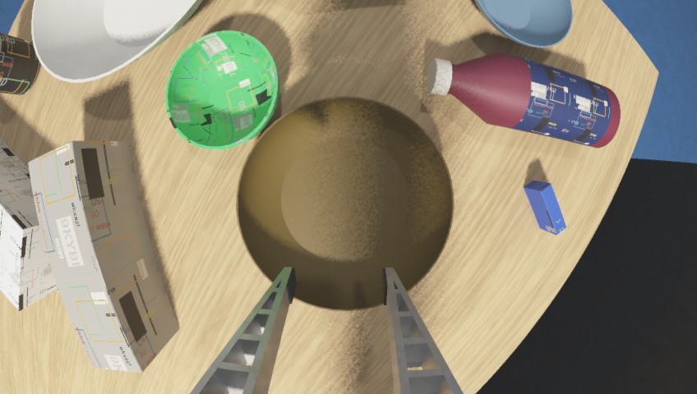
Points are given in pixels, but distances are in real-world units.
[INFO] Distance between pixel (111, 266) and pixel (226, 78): 199 mm
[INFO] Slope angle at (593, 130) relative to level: 42°
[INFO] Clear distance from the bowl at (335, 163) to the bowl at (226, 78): 5 mm
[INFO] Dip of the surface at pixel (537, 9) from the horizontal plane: 42°
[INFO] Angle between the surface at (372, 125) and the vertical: 50°
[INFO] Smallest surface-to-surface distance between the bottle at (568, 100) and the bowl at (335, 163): 32 mm
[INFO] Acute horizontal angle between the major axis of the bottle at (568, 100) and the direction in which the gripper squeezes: 6°
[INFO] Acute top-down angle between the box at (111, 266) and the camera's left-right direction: 80°
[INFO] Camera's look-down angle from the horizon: 82°
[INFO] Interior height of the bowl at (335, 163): 42 mm
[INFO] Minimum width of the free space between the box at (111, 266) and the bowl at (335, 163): 123 mm
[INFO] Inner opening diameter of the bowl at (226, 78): 94 mm
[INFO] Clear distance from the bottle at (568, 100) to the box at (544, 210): 43 mm
